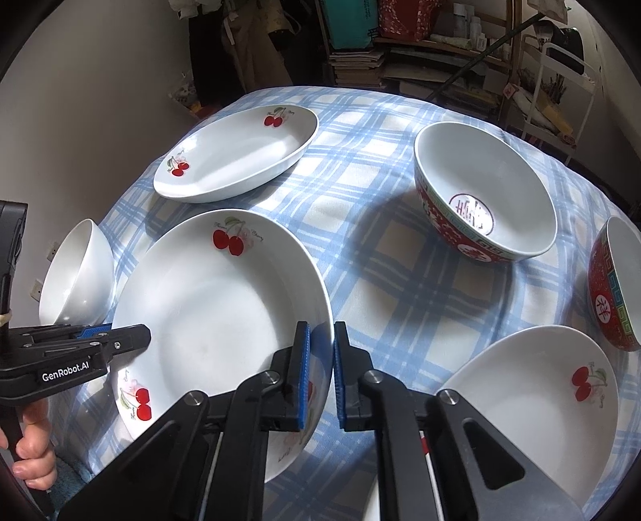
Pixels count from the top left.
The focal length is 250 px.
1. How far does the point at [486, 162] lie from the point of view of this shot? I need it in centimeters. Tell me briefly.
Looks like 15.0 cm.
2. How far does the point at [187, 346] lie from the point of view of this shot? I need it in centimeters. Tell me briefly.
Looks like 15.2 cm.
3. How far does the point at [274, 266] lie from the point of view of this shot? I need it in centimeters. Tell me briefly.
Looks like 15.6 cm.
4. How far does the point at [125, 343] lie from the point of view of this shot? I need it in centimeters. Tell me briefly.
Looks like 13.1 cm.
